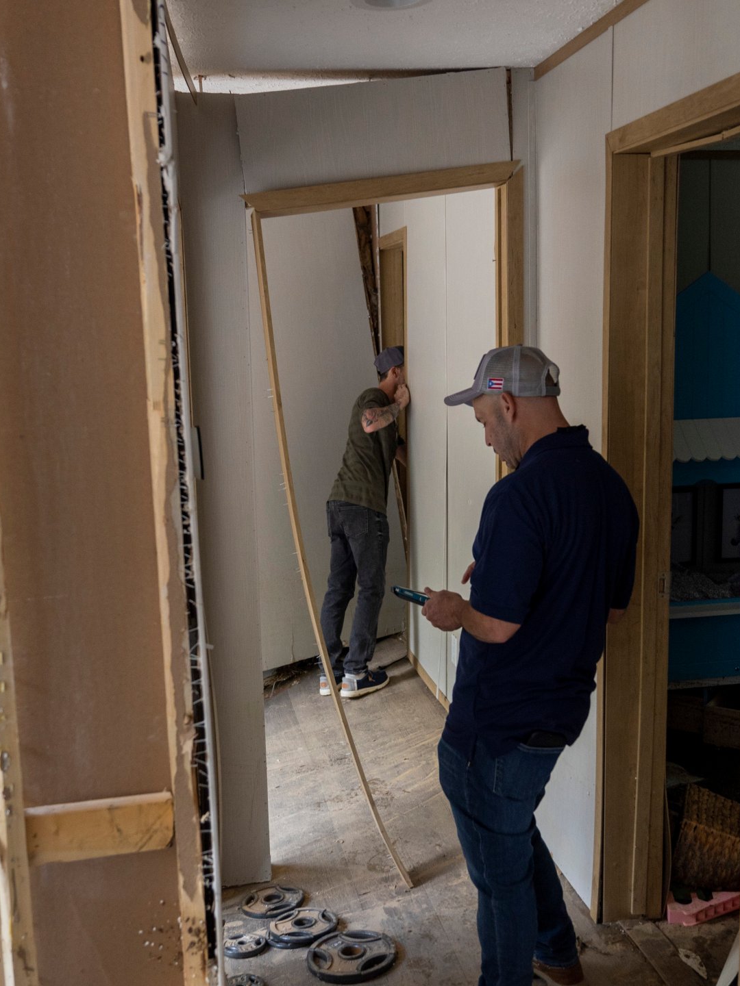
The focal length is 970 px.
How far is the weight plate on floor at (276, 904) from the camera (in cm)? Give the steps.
Edges: (242, 901), (304, 901)
Actual size ~ 18.6 cm
Apparent size = 304 - 242 = 62 px
Depth = focal length * actual size / apparent size = 970 * 18.6 / 62 = 291.0 cm
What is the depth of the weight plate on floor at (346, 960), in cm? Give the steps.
Edges: (306, 956), (397, 956)
Actual size ~ 24.5 cm
Apparent size = 397 - 306 = 91 px
Depth = focal length * actual size / apparent size = 970 * 24.5 / 91 = 261.2 cm
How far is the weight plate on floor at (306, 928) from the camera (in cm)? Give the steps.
Edges: (270, 943), (333, 912)
Actual size ~ 20.1 cm
Apparent size = sqrt((333 - 270)**2 + (943 - 912)**2) = 70 px
Depth = focal length * actual size / apparent size = 970 * 20.1 / 70 = 278.5 cm
